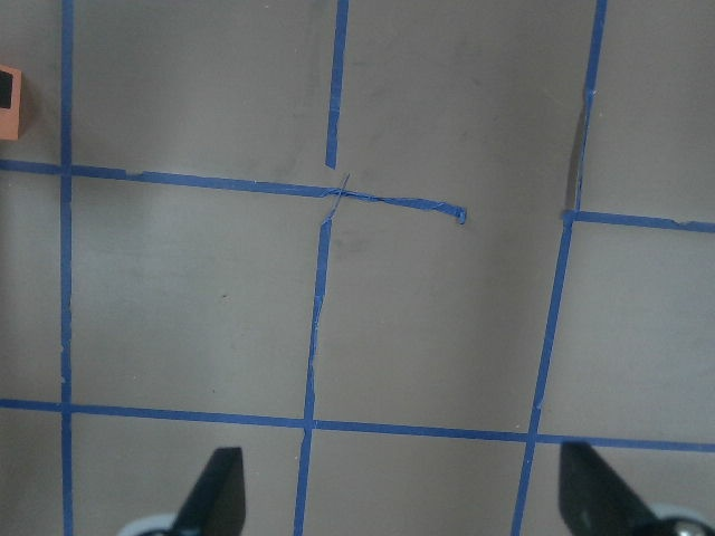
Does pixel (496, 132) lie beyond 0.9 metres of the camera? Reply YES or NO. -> NO.
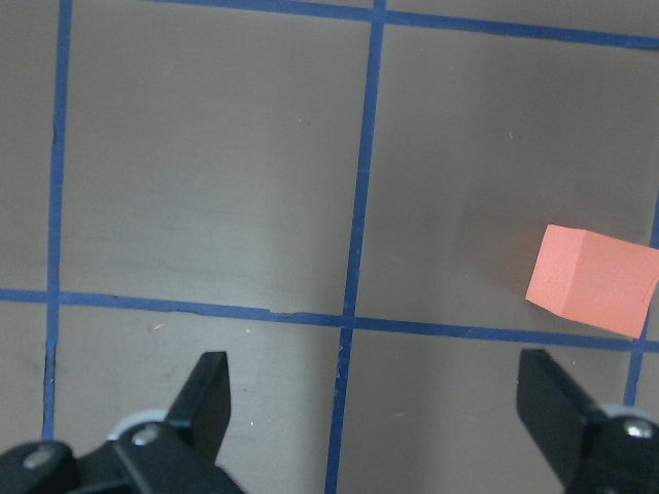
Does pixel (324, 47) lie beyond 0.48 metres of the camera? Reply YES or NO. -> NO.
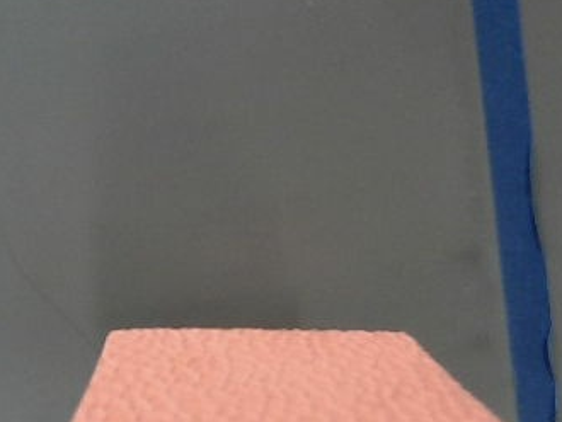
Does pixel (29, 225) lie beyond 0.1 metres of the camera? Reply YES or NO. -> YES.
